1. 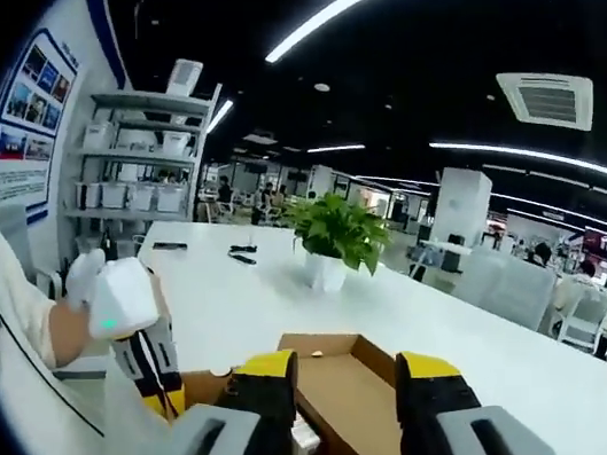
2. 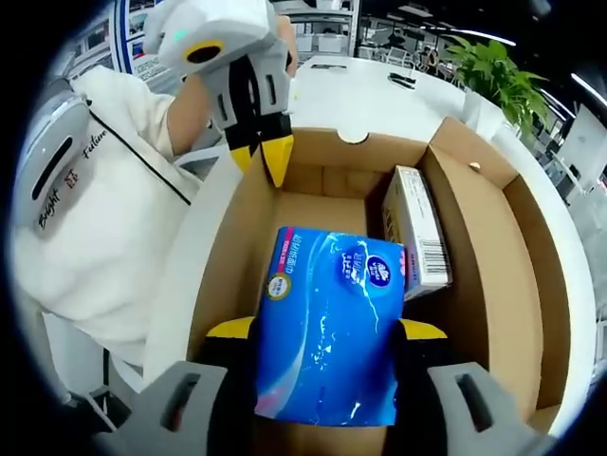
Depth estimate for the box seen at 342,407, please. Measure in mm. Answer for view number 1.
~219 mm.

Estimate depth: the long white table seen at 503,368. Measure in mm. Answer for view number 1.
~365 mm.

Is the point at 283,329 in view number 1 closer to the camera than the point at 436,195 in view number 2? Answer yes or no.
No.

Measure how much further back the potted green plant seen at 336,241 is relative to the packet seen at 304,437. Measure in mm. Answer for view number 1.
~534 mm.

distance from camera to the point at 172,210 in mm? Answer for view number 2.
~220 mm.

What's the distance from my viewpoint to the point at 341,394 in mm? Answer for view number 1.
~243 mm.

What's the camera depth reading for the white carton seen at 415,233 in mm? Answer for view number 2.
~135 mm.

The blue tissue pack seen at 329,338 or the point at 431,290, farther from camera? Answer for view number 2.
The point at 431,290.

